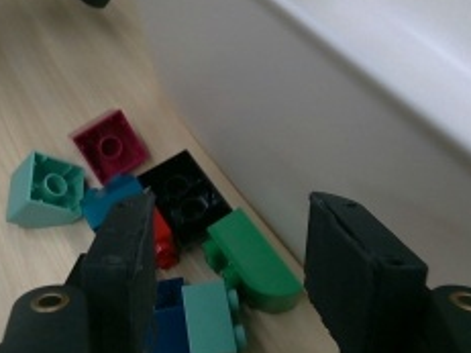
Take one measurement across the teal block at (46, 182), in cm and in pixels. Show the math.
True size ~ 3.7 cm
Edge pixels: (42, 225), (49, 158)
Apparent size = sqrt((49 - 42)**2 + (225 - 158)**2) = 67 px
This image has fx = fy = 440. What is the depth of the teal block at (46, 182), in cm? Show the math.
Distance from the camera = focal length * true size / apparent size = 440 * 3.7 / 67 = 24.3 cm
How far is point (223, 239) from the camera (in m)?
0.204
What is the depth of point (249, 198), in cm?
23.2
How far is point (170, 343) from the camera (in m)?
0.193
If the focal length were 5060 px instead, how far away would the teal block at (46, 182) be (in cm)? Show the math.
Distance from the camera = focal length * true size / apparent size = 5060 * 3.7 / 67 = 279.4 cm
